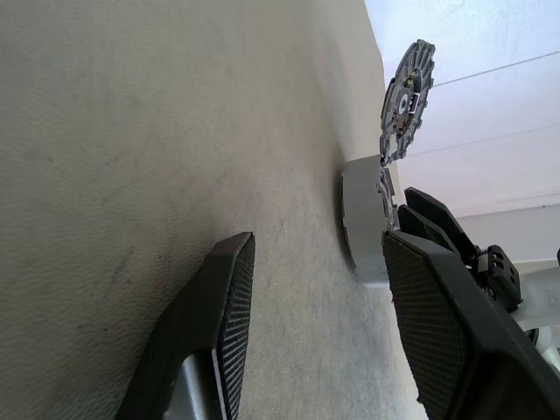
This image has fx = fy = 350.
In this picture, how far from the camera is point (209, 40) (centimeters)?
11.2 centimeters.
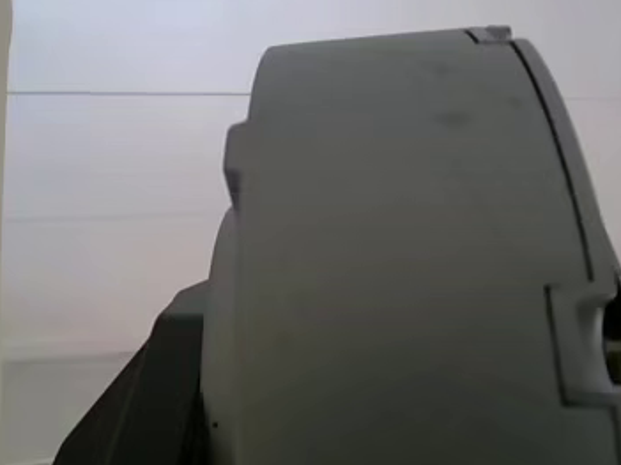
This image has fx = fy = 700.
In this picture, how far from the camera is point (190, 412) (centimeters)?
6.8 centimeters.
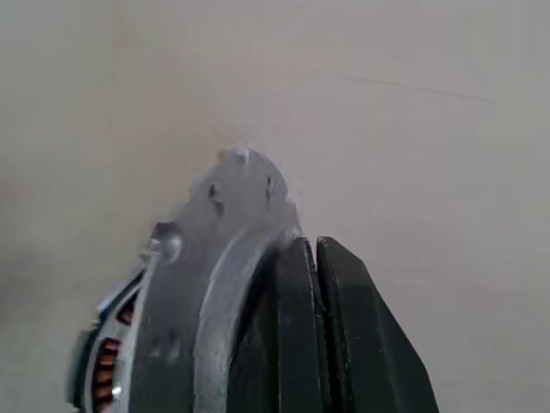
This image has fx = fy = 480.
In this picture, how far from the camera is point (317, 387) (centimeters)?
6.5 centimeters.
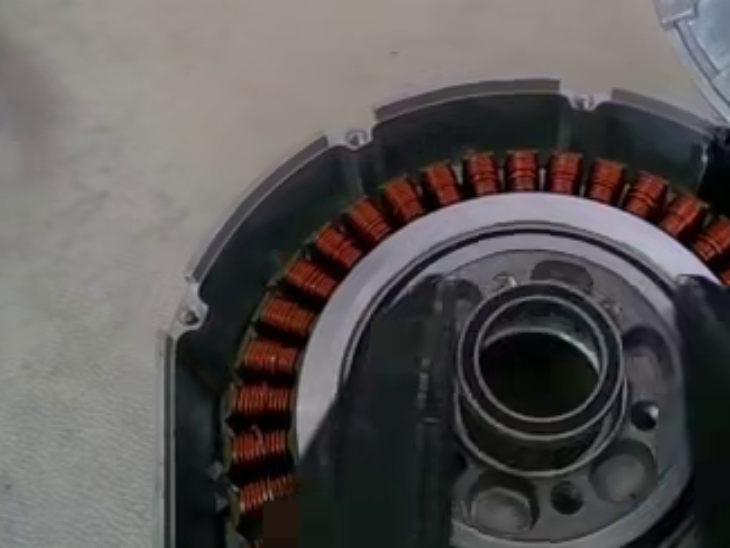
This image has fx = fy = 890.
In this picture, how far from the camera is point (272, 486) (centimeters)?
10.7 centimeters.
